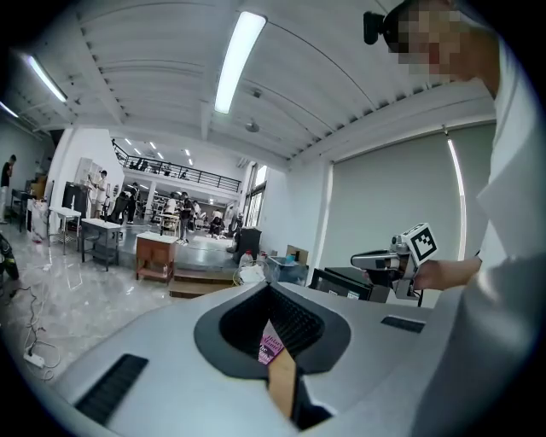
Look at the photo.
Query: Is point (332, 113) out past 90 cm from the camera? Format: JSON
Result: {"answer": true}
